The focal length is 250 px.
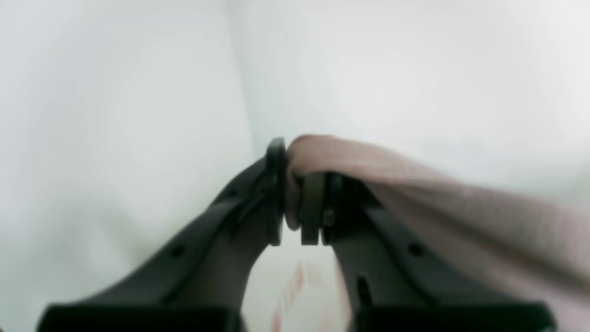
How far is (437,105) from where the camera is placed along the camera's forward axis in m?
0.535

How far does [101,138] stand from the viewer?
0.405m

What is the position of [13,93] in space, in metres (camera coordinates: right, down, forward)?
(-0.368, -0.097, 0.313)

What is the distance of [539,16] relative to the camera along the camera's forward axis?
17.65 inches

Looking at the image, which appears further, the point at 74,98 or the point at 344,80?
the point at 344,80

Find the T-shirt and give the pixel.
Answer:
(461, 208)

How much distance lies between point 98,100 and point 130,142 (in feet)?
0.265

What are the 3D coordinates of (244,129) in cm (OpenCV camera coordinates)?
(-15.4, -10.9, 70.5)

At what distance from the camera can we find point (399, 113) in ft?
1.849

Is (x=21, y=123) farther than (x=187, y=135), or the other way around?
(x=187, y=135)

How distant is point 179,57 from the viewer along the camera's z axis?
52.0 cm

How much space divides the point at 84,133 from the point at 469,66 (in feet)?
2.282

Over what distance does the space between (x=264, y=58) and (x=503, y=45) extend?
50.5cm

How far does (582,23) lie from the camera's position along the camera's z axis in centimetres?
43.1

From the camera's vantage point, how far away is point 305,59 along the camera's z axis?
1.955 feet

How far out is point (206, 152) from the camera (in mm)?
595

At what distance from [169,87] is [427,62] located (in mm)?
530
